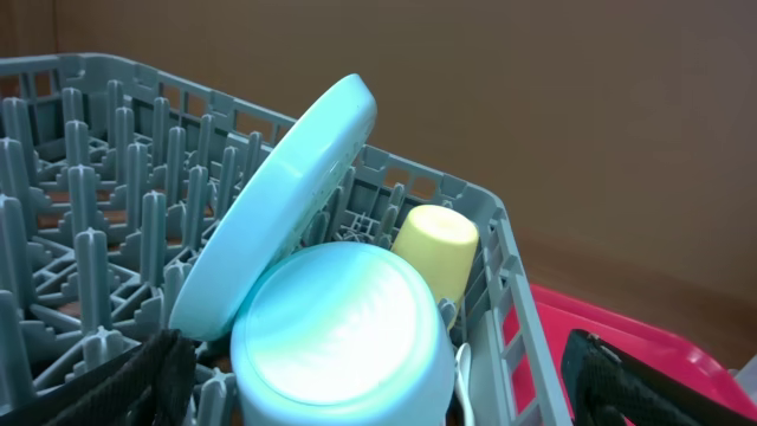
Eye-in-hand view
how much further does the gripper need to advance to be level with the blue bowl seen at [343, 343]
2.2 inches
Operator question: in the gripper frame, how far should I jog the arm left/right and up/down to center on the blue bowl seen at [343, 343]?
0.6 inches to the left, 2.1 inches down
